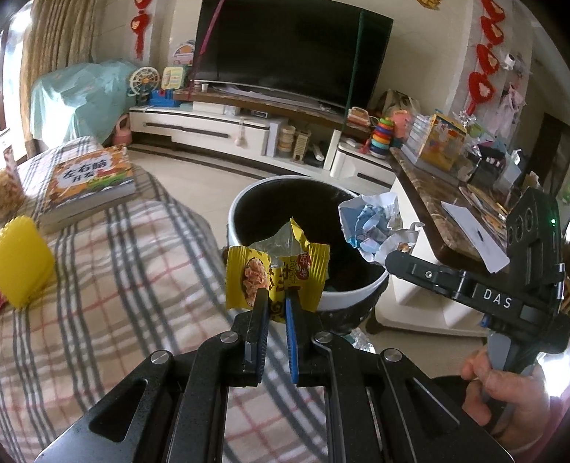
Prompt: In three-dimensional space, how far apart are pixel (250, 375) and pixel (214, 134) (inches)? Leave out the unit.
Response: 57.6

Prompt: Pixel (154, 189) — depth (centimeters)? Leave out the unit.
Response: 29.0

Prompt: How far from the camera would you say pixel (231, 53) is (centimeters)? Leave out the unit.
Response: 111.6

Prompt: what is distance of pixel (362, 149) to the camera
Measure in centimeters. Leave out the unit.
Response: 118.2

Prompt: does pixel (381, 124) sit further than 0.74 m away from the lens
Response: yes

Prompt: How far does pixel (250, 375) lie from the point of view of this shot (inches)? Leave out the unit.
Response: 2.5

